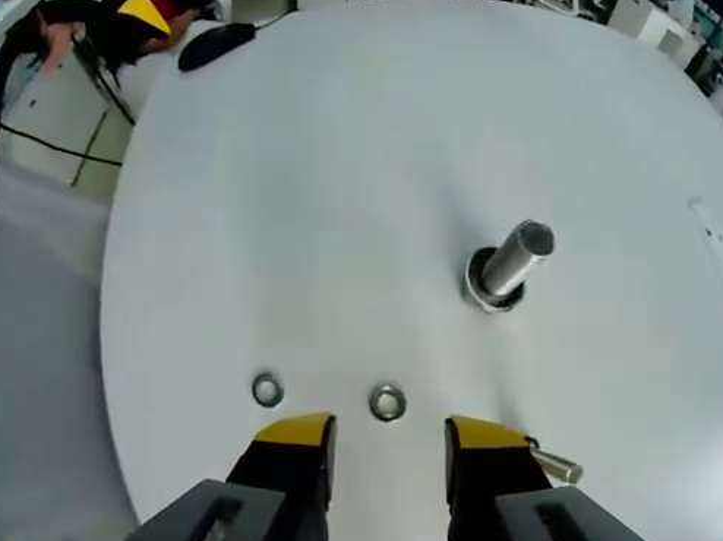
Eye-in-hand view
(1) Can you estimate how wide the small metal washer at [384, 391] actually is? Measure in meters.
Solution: Something like 0.019 m.
